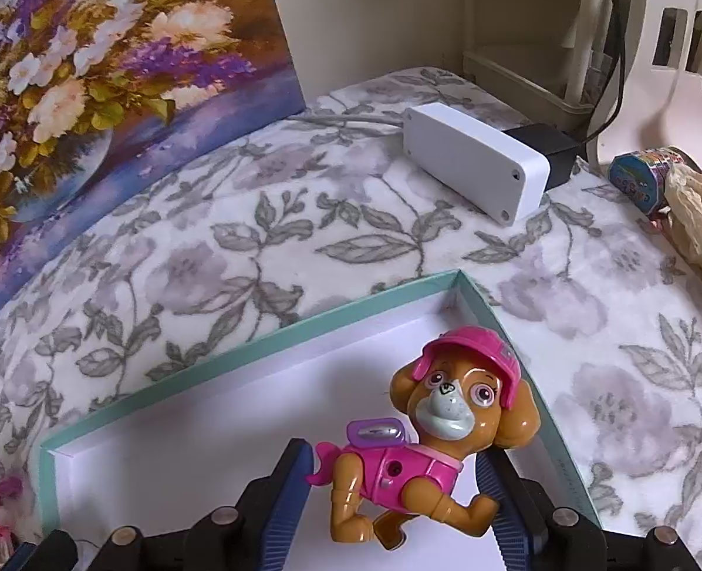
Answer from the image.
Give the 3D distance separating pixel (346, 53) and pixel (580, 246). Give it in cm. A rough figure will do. 37cm
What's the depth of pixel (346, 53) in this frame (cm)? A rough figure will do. 39cm
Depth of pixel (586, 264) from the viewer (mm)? 199mm
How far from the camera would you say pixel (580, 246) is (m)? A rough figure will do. 0.21m
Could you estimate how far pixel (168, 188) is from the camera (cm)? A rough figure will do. 33cm
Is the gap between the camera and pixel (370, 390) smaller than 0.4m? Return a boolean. true
